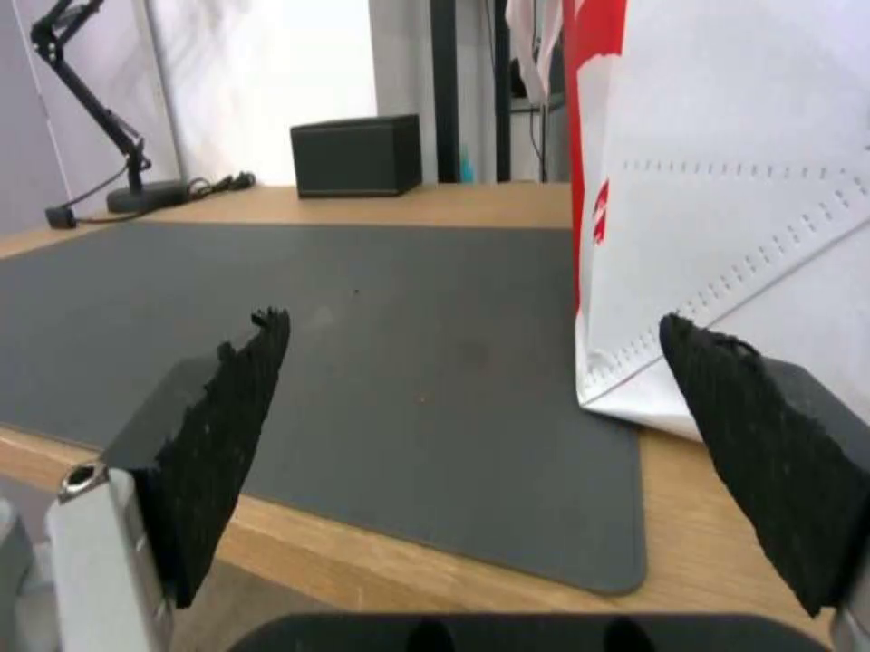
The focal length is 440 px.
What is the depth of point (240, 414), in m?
0.10
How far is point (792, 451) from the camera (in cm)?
8.1
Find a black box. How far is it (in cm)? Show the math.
Location: (355, 156)
Endpoints: (294, 163), (420, 154)
Apparent span = √((420 - 294)² + (163 - 154)²) = 126 px
Real span ≈ 23.1 cm
Distance from the camera = focal length × real span / apparent span = 440 × 23.1 / 126 = 80.7 cm
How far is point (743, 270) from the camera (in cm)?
17.9
